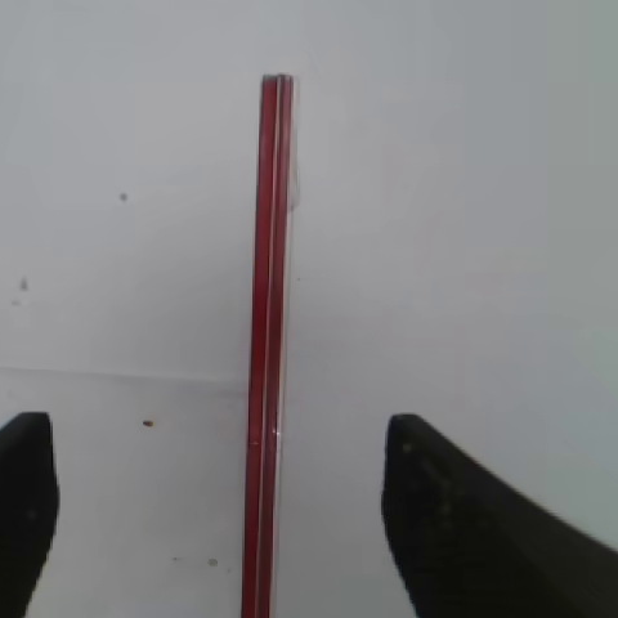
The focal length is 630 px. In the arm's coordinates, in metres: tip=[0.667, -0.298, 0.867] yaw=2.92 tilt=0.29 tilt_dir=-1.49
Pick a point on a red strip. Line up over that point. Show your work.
Red strip: at (272, 335)
Where the gripper would land: (243, 355)
Offset right in the image: about 0.010 m
Offset up in the image: about 0.007 m
Image right, in the arm's axes = (cos(yaw), sin(yaw)) = (cos(2.92), sin(2.92)) = (-0.976, 0.220)
Image up, in the arm's axes = (-sin(yaw), cos(yaw)) = (-0.220, -0.976)
Move = offset right * image right + offset up * image up = 0.010 * (-0.976, 0.220) + 0.007 * (-0.220, -0.976) = (-0.011, -0.005) m
New position = tip + move = (0.667, -0.298) + (-0.011, -0.005) = (0.656, -0.303) m
Length of the move = sqrt((-0.011)^2 + (-0.005)^2) = 0.012 m
Lined up before the move (within 0.02 m)? 0.012 < 0.02, so yes
